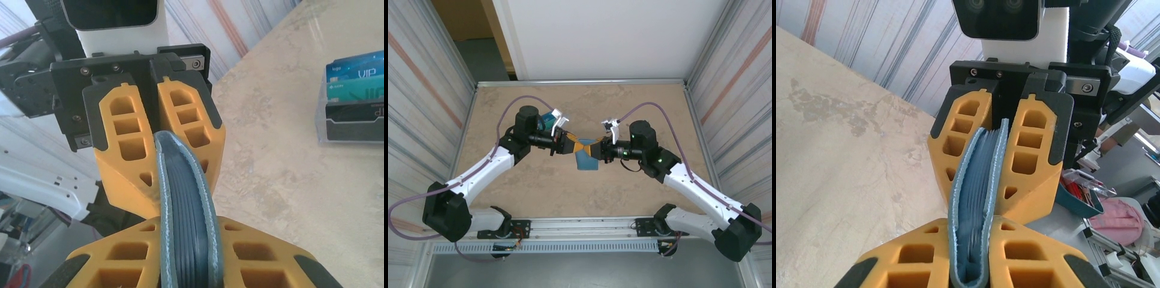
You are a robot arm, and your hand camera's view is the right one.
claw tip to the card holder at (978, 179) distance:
0.9 inches
